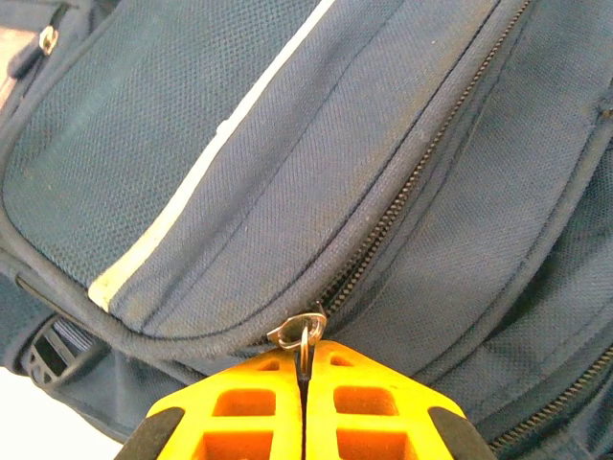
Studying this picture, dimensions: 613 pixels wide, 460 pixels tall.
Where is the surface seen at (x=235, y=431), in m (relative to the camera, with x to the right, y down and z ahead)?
(-0.012, 0.032, 0.059)

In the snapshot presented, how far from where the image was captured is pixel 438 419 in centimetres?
6.0

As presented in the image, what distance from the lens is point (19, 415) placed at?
0.214 m

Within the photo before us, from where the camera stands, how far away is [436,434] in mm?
56

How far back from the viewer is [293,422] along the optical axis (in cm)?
6.0

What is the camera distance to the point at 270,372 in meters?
0.077

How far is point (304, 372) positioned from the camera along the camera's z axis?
78 mm

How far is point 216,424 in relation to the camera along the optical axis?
0.195 ft

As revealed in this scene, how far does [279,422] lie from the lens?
0.060 m

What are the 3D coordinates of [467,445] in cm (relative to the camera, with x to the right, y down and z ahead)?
(2.3, 3.2, 5.4)

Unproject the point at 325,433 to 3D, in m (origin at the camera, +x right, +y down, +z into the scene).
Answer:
(0.003, 0.031, 0.057)

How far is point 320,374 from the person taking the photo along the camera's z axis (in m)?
0.075
